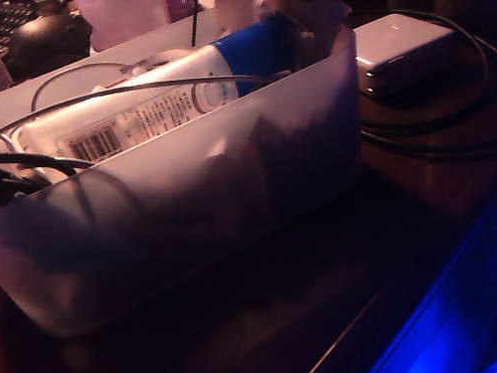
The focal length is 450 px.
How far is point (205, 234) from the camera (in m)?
0.24
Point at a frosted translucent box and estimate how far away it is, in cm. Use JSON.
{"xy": [224, 190], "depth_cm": 23.1}
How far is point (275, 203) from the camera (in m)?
0.25
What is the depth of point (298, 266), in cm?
24.6
